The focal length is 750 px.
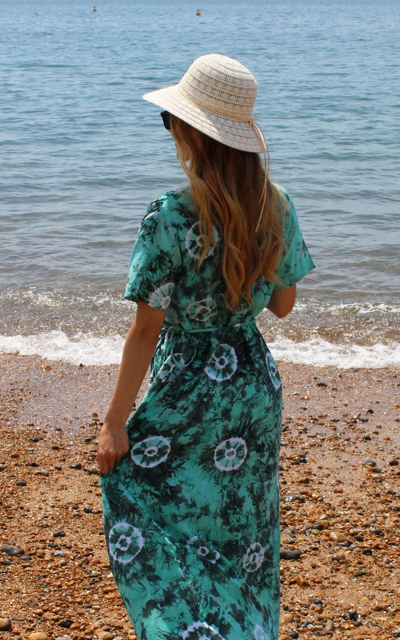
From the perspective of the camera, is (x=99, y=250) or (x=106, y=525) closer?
(x=106, y=525)

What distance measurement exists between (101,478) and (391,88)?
84.4ft

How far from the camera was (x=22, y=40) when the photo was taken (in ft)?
163

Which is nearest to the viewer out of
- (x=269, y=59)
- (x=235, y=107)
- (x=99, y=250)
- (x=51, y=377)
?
(x=235, y=107)

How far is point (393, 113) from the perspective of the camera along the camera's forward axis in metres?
20.8

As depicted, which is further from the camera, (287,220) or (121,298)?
(121,298)

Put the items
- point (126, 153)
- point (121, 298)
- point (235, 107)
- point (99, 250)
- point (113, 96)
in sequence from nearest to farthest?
1. point (235, 107)
2. point (121, 298)
3. point (99, 250)
4. point (126, 153)
5. point (113, 96)

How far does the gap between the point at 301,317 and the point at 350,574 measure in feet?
13.9

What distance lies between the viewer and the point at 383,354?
6673mm

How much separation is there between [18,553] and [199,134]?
2.28 m

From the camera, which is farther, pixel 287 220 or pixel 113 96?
pixel 113 96

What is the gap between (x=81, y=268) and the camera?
9136mm

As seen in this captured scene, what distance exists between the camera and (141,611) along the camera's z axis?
219cm

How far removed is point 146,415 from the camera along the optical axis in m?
2.36

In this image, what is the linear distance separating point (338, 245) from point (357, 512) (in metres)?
6.36

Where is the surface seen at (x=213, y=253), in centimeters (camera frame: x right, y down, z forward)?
(4, -20, 223)

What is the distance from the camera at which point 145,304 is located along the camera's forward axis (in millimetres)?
2220

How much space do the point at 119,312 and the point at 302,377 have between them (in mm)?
2458

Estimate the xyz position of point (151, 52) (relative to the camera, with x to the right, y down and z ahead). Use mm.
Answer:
(-2489, -13645, 39020)

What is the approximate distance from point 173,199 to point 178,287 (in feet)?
0.86

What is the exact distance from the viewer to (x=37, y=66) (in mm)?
32883

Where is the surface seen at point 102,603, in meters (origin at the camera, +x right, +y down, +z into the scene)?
(-0.43, 1.24, 3.24)

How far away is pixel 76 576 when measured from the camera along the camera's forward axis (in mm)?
3406
